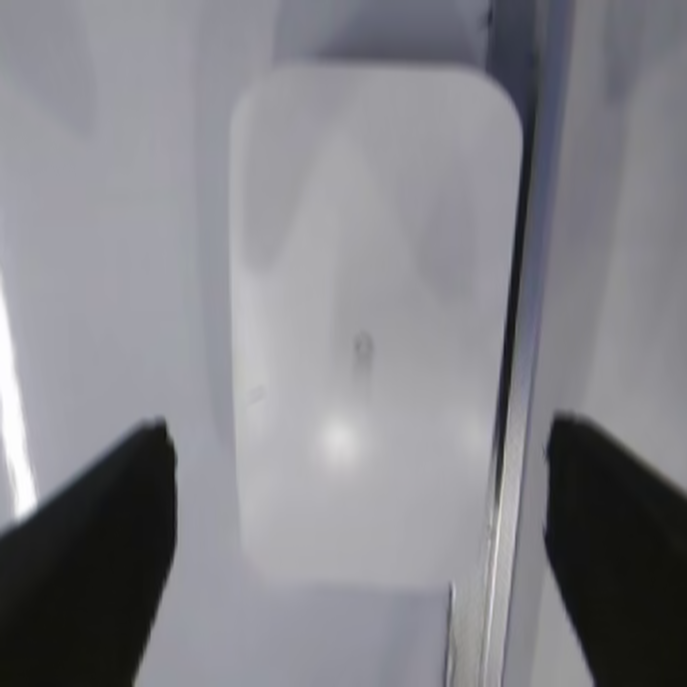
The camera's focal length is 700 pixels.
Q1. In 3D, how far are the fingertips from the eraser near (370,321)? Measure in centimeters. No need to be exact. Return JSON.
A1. {"estimate_cm": 5}

